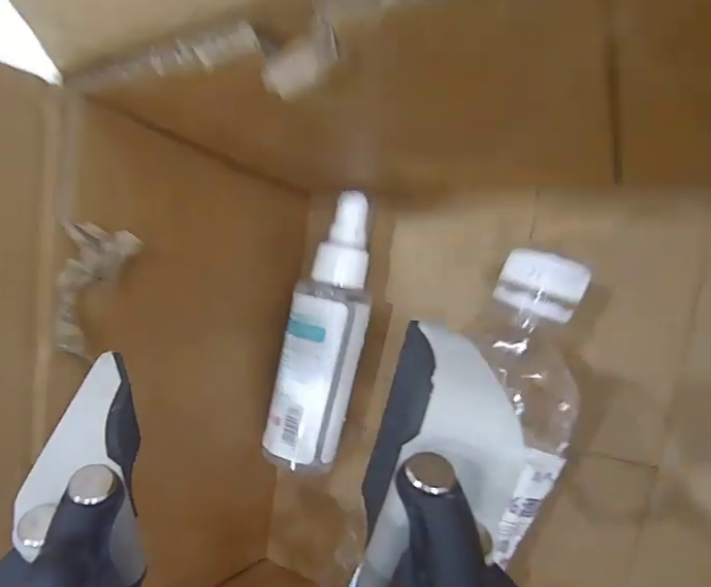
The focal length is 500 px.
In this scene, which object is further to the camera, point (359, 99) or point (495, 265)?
point (495, 265)

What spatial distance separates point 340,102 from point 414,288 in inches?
4.70

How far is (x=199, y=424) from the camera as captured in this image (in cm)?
21.8

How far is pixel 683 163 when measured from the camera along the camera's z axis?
185 millimetres

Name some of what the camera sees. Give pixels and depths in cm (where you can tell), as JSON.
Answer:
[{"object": "clear plastic water bottle", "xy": [539, 354]}, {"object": "spray bottle", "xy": [319, 354], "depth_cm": 24.5}]

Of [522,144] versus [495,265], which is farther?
[495,265]

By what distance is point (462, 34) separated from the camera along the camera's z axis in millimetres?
121

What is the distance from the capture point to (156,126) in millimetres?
183

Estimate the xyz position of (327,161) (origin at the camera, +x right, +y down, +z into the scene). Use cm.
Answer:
(-1.4, -5.5, 21.8)

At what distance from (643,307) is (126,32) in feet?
0.675

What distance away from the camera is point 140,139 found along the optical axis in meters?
0.178

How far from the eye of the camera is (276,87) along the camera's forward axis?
14.2 centimetres

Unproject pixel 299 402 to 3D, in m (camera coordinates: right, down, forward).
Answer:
(-0.030, 0.056, 0.248)

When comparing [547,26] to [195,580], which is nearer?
[547,26]

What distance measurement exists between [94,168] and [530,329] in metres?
0.169

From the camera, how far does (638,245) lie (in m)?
0.215

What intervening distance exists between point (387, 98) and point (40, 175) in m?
0.111

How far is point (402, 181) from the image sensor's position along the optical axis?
0.236m
